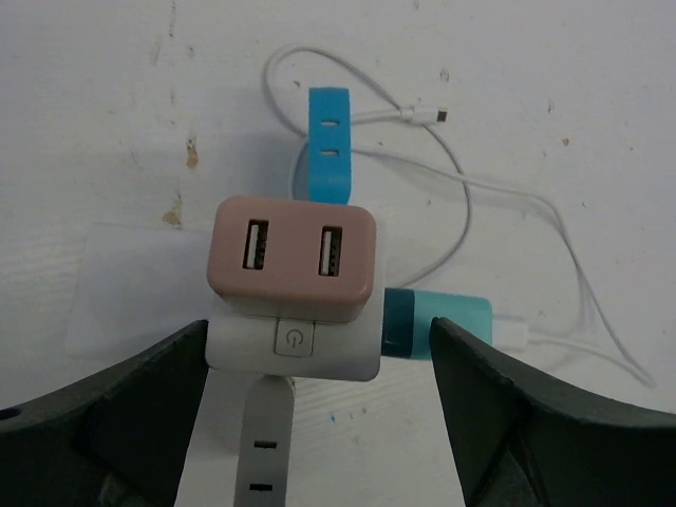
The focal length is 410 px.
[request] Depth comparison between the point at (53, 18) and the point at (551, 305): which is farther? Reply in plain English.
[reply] The point at (551, 305) is the farther one.
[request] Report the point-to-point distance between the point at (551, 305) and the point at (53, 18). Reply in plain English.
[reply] I get 32.1cm.
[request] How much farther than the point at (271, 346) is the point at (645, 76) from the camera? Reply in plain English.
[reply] by 19.9cm
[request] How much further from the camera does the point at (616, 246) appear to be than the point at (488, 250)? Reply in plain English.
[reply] Roughly 4.5cm farther from the camera.
